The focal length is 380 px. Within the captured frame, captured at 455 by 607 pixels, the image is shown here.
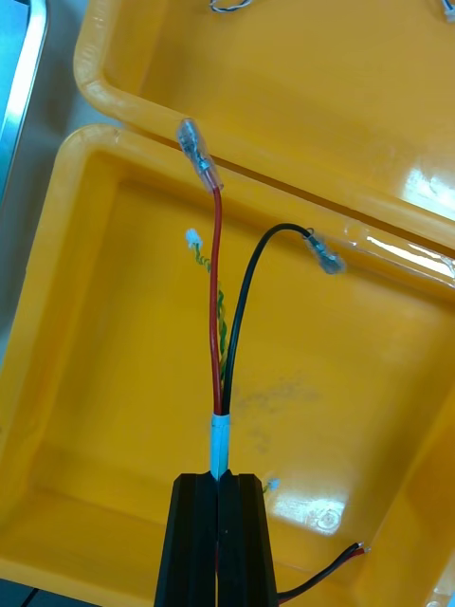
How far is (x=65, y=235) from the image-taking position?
8.41 inches

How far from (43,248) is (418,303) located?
0.268m

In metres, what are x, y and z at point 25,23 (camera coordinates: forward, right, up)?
(0.243, -0.128, 0.184)

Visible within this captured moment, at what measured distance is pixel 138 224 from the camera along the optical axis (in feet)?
0.900

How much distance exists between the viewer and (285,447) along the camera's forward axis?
0.309 metres

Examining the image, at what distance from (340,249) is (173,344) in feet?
0.465

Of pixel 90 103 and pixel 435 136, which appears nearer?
pixel 90 103

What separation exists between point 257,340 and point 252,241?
7.6 centimetres

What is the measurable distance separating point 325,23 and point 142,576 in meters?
0.412

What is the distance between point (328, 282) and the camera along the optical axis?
284 millimetres

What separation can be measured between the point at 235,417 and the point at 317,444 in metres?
0.073

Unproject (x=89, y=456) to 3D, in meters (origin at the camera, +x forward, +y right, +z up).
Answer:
(0.308, -0.107, -0.127)

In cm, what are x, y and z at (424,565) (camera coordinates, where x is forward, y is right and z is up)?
(27.2, 15.1, -19.3)

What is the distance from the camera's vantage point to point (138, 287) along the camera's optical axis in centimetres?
28.3

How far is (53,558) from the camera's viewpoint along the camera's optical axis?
261 mm

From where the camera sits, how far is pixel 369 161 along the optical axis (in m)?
0.268

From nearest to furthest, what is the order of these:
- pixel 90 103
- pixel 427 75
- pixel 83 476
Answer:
pixel 90 103, pixel 427 75, pixel 83 476

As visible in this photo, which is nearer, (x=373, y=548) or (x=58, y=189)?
(x=58, y=189)

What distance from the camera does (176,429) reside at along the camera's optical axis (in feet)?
1.000

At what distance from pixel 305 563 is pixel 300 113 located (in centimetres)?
37.5

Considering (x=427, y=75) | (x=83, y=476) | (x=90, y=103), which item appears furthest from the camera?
(x=83, y=476)

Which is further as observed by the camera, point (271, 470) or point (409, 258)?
point (271, 470)

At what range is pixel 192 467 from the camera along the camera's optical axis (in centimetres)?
31.1
